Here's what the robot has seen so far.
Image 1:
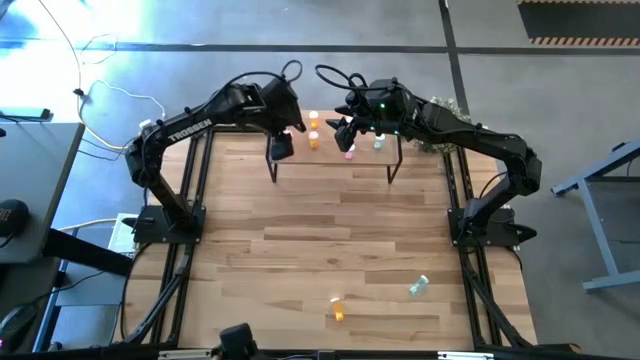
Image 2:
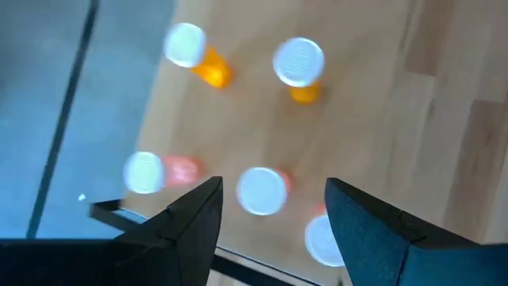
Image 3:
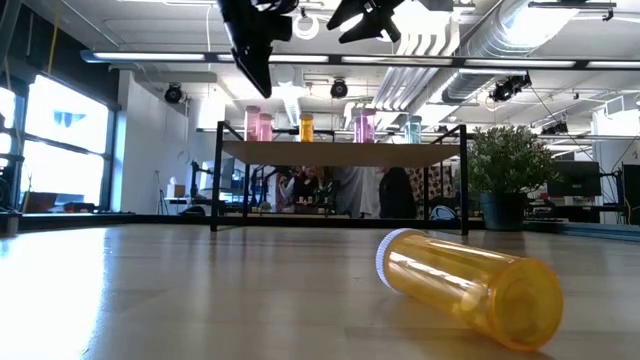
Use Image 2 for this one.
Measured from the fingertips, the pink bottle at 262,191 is 3.7 centimetres away.
